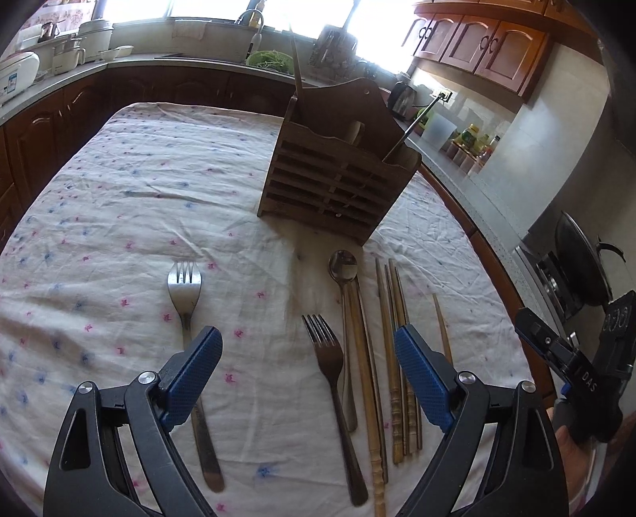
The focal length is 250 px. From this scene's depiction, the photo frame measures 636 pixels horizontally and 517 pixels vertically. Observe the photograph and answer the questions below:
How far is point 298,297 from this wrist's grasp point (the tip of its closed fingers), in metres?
0.10

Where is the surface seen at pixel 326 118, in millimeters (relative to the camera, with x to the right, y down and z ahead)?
(23, -162, 245)

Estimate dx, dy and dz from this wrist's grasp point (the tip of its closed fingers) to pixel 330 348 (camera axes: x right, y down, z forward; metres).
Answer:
(0.021, 0.040, 0.068)

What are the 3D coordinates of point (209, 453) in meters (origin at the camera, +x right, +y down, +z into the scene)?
(-0.063, 0.126, 0.114)

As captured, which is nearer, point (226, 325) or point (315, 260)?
point (226, 325)

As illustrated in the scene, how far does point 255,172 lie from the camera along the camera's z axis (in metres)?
0.34

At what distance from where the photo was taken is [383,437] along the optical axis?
157 millimetres

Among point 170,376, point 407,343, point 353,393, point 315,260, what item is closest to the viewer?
point 170,376

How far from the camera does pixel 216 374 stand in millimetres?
154

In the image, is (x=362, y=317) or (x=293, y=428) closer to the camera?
(x=293, y=428)

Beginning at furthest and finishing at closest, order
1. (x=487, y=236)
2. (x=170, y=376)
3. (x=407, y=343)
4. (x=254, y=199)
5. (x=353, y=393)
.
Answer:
(x=487, y=236) → (x=254, y=199) → (x=353, y=393) → (x=407, y=343) → (x=170, y=376)

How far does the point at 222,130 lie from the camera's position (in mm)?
398

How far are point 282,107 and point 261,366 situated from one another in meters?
1.22

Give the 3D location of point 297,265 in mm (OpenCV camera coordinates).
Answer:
(-8, 4, 251)

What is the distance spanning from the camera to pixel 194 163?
0.30 meters

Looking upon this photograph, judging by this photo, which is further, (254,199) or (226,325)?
(254,199)

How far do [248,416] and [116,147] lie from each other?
0.41 meters

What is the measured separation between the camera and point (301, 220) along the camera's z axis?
287 mm

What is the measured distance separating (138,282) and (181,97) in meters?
1.20

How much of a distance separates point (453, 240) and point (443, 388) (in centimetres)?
46.5

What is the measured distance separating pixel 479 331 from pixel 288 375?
295mm

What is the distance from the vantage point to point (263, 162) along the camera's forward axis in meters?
0.36

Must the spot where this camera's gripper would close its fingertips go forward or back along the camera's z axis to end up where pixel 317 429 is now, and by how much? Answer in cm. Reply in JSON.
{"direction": "forward", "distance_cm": 2.0}

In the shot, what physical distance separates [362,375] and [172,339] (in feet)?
0.52

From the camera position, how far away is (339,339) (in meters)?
0.21

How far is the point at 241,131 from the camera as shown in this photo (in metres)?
0.41

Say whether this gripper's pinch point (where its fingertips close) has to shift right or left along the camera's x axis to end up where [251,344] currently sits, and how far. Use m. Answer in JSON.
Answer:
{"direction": "left", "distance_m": 0.042}
